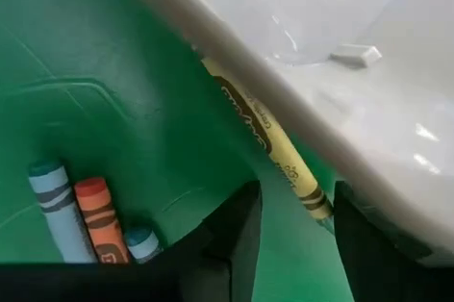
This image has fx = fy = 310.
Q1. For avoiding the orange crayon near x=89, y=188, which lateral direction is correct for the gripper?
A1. Right.

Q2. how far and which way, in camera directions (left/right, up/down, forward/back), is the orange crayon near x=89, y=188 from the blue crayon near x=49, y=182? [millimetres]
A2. Right: 10 mm, down: 2 mm and forward: 4 mm.

